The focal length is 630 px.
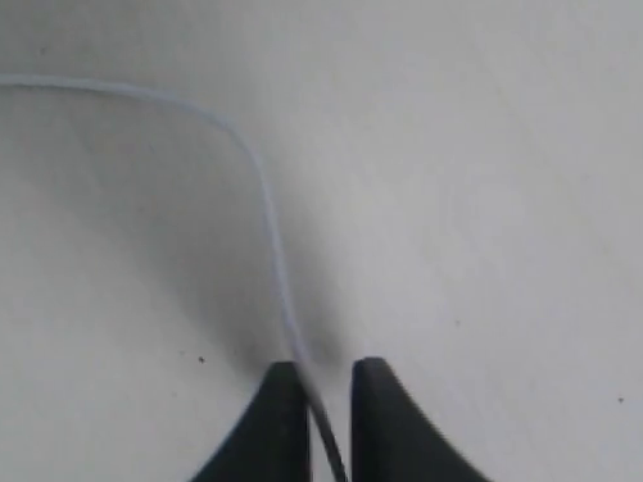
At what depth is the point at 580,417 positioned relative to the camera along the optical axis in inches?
5.74

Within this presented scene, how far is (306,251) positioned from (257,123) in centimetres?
3.1

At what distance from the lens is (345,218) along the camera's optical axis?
0.142m

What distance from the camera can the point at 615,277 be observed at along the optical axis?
0.146 meters

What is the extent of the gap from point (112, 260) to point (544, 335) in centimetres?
9.8

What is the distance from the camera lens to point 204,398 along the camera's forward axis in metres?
0.140

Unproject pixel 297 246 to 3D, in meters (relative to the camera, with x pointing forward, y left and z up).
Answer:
(0.141, 0.005, -0.001)

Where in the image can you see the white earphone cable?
(259, 174)

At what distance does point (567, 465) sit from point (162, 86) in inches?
4.91

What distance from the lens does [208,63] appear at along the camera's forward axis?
5.52 inches

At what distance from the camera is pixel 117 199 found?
139 mm

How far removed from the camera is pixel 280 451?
8.5 centimetres

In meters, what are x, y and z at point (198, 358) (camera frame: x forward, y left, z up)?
(0.140, 0.027, -0.026)

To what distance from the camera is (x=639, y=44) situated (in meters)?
0.146

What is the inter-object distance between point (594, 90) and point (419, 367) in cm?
7.5
